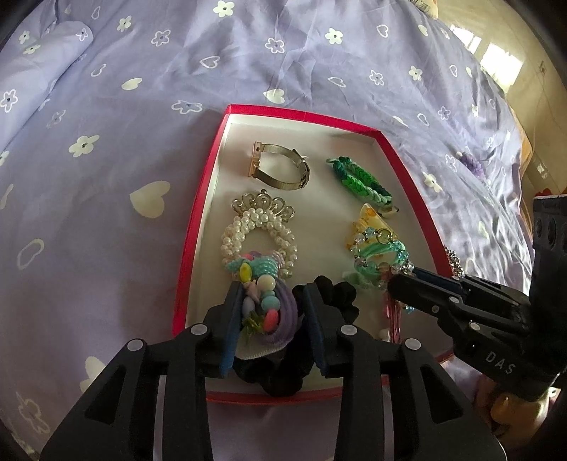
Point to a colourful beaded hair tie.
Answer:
[266,309]

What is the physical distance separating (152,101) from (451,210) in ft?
1.484

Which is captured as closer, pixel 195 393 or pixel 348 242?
pixel 195 393

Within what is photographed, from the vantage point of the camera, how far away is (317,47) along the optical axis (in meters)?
0.331

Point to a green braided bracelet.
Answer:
(361, 183)

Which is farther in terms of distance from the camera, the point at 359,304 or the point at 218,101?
the point at 218,101

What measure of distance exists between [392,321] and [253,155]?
0.595 ft

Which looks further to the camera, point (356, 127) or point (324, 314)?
point (356, 127)

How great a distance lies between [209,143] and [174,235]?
11.2 centimetres

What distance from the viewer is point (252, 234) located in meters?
0.161

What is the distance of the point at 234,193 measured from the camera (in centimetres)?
18.3

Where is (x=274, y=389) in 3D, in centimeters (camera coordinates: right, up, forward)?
(0.1, -8.0, 9.1)

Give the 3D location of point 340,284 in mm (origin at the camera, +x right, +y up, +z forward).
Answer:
(44, -34, 137)

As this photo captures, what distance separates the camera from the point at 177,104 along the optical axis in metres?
0.232

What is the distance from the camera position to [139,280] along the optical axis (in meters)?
0.123

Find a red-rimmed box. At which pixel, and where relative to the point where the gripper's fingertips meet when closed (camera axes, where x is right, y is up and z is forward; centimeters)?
(301, 115), offset (3.6, 18.4, 11.7)

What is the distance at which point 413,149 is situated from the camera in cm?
29.3

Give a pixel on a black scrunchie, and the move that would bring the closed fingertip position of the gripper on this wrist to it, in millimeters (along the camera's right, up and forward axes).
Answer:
[337, 294], offset (41, -4, 1)

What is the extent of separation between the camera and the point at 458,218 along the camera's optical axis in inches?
9.36

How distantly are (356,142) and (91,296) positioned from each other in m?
0.329

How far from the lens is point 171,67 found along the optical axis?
271 millimetres

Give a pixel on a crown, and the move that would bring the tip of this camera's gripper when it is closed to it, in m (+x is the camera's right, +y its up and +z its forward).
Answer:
(241, 234), offset (-0.022, 0.034, 0.022)

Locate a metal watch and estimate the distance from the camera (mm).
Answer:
[284, 170], 210 mm
